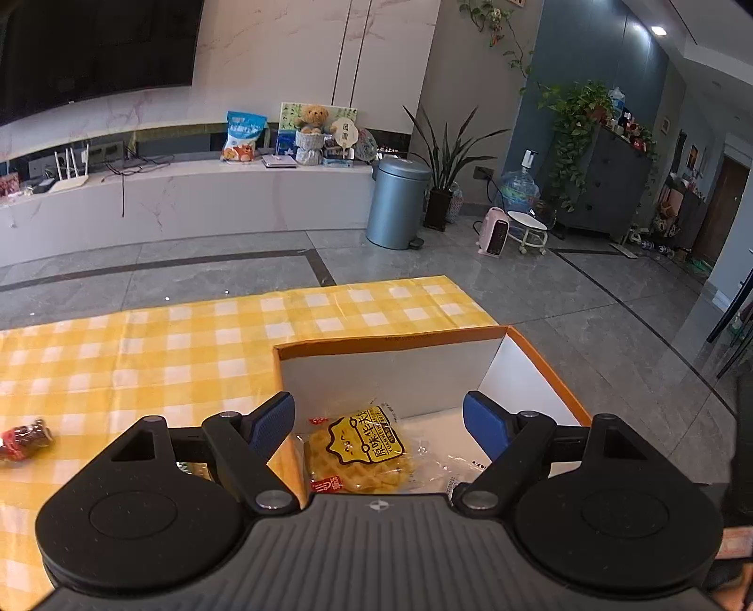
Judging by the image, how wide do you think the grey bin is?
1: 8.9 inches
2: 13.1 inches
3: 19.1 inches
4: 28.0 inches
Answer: 1
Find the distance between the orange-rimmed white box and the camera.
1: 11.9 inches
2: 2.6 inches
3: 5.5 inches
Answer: 1
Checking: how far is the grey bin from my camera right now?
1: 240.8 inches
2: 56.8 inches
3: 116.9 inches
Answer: 2
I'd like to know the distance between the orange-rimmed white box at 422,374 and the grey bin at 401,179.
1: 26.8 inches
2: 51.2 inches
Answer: 2
